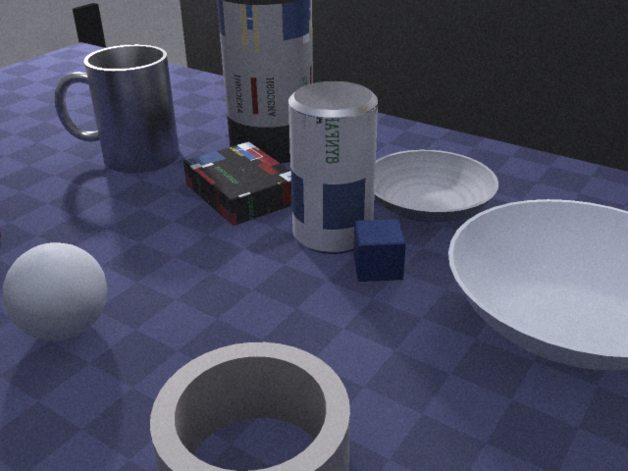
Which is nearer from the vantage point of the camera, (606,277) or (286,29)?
(606,277)

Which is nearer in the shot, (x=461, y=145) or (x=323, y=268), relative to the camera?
(x=323, y=268)

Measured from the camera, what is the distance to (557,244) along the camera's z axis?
0.517 metres

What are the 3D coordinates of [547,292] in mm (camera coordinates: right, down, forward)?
(168, 41, 491)

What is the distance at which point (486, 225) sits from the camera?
0.505m

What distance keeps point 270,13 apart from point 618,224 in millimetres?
337

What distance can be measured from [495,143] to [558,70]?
9.36 inches

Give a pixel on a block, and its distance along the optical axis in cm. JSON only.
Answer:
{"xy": [379, 250], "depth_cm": 49.7}

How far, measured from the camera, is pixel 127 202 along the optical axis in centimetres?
61.9

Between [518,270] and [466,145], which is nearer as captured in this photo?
[518,270]

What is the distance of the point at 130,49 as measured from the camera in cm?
67.6

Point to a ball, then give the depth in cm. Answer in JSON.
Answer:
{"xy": [55, 291], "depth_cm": 42.2}

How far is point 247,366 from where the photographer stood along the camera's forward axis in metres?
0.378

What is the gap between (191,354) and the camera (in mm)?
447

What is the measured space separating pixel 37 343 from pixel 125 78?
267mm

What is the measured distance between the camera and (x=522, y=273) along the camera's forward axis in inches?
19.94

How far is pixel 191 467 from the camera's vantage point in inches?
12.32

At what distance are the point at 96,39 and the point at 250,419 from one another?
3.095 meters

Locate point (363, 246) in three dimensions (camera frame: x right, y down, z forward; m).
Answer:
(0.036, 0.008, 0.495)
